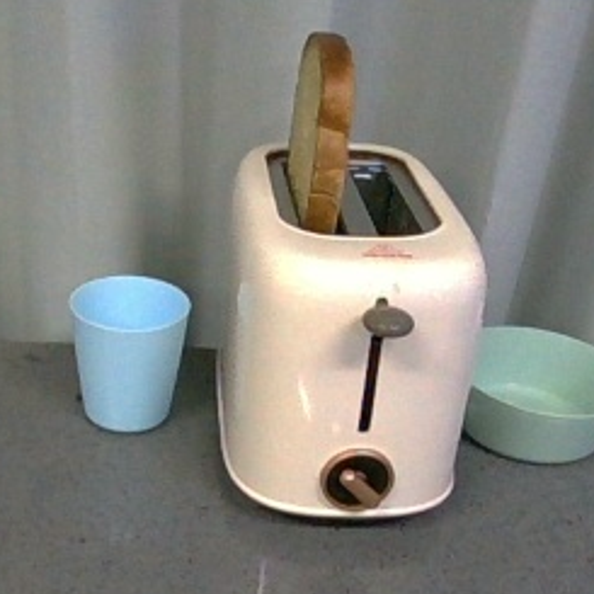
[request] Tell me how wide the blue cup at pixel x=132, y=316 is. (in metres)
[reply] 0.066 metres
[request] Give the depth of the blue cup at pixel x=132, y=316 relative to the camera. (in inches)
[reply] 25.6 inches
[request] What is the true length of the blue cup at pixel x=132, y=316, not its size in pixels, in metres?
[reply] 0.102 metres
